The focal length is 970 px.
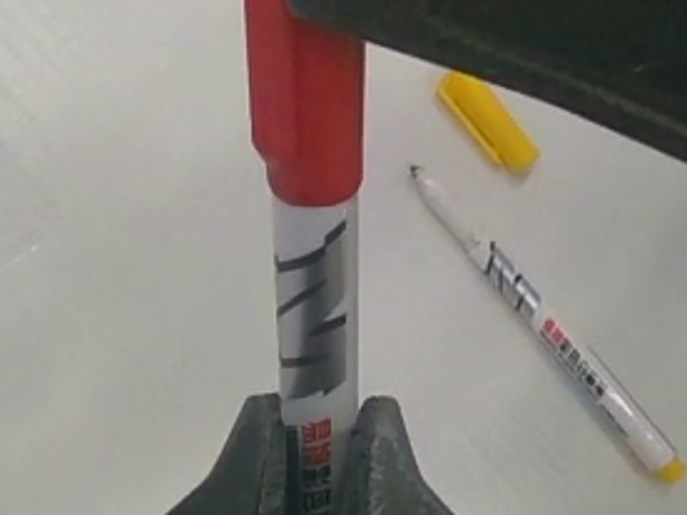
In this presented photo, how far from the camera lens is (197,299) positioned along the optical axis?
261 mm

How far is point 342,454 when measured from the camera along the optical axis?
0.403ft

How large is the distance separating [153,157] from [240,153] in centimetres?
2.5

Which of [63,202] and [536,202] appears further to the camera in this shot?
[536,202]

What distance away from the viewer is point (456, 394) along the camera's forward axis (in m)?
0.286

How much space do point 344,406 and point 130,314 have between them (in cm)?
13.9

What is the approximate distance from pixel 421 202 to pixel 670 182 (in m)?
0.106

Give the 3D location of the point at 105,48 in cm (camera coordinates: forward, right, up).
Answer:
(27.0, -6.5, 5.8)

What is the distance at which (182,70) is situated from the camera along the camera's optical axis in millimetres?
278

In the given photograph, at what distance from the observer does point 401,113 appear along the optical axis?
30.6cm

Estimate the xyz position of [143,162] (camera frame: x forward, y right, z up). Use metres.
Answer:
(0.265, -0.054, 0.026)

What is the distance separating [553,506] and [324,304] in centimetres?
20.0

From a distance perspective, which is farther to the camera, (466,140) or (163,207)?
(466,140)

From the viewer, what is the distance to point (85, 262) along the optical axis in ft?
0.827

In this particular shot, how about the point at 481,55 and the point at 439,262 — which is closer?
the point at 481,55

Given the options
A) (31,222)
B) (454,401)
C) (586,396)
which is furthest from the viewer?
(586,396)

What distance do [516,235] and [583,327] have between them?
0.123ft

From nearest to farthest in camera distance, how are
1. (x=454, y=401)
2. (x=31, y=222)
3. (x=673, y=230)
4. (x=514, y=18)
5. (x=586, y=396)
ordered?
(x=514, y=18), (x=31, y=222), (x=454, y=401), (x=586, y=396), (x=673, y=230)

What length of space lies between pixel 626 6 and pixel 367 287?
196mm

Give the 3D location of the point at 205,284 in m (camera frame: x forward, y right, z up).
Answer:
(0.264, -0.037, -0.007)

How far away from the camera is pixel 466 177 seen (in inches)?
12.18

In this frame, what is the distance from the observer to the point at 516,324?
0.302 metres

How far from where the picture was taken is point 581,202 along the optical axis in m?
0.326
